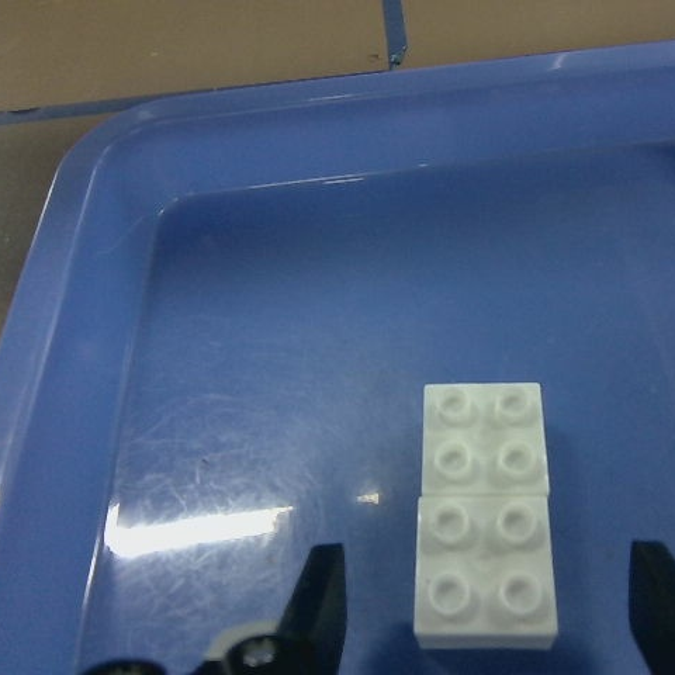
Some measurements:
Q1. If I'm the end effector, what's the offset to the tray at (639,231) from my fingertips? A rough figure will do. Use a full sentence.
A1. To touch the tray, the robot must shift its gripper 61 millimetres right, 87 millimetres up and 87 millimetres forward.

